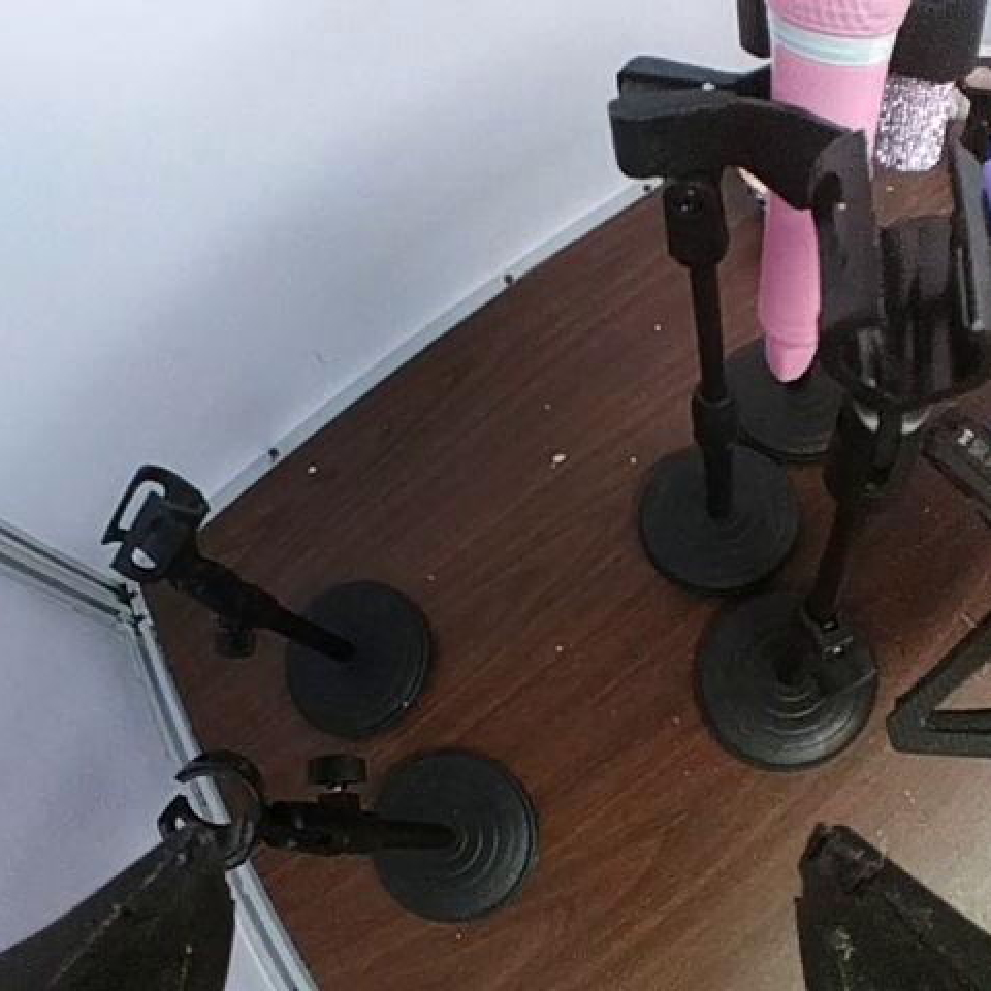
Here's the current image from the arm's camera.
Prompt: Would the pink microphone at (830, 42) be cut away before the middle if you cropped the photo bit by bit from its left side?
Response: No

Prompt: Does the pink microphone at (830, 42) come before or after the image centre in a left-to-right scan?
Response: After

